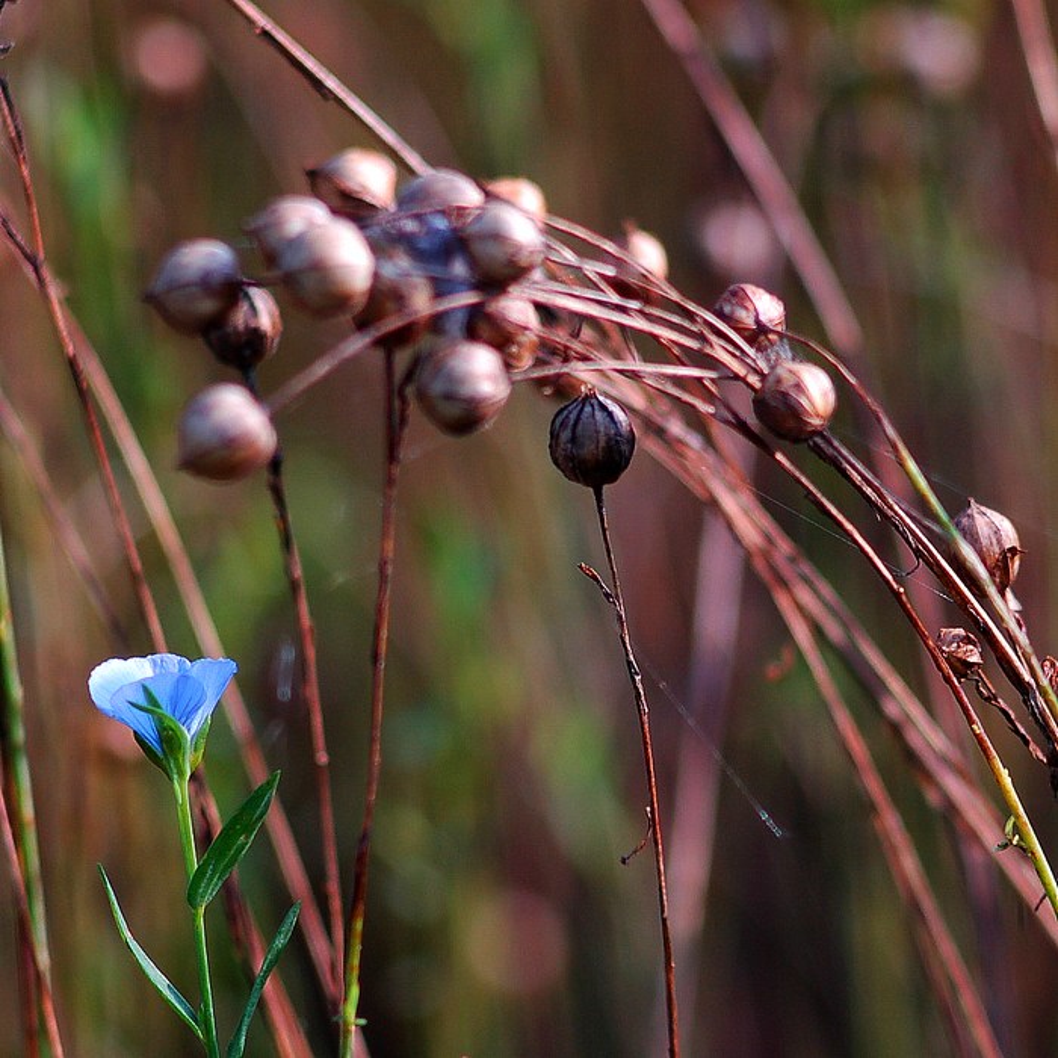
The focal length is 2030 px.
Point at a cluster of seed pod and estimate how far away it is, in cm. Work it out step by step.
Location: (401, 293)
Edges: (153, 287), (782, 324)
Size in pixels = √((782 − 153)² + (324 − 287)²) = 630 px
Actual size ≈ 5.3 cm
Depth = focal length × actual size ÷ size in pixels = 2030 × 5.3 ÷ 630 = 17.1 cm
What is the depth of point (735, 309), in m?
0.184
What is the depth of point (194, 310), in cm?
17.0
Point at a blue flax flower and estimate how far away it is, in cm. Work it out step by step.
Location: (167, 689)
Edges: (91, 694), (227, 685)
Size in pixels = √((227 − 91)² + (694 − 685)²) = 136 px
Actual size ≈ 1.2 cm
Depth = focal length × actual size ÷ size in pixels = 2030 × 1.2 ÷ 136 = 17.9 cm
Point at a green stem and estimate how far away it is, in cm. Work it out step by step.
Location: (197, 918)
Edges: (182, 776), (215, 1057)
Size in pixels = √((215 − 182)² + (1057 − 776)²) = 283 px
Actual size ≈ 2.5 cm
Depth = focal length × actual size ÷ size in pixels = 2030 × 2.5 ÷ 283 = 17.9 cm
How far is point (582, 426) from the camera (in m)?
0.181
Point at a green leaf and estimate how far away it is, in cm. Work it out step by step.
Location: (150, 965)
Edges: (100, 865), (200, 1039)
Size in pixels = √((200 − 100)² + (1039 − 865)²) = 201 px
Actual size ≈ 1.8 cm
Depth = focal length × actual size ÷ size in pixels = 2030 × 1.8 ÷ 201 = 18.2 cm
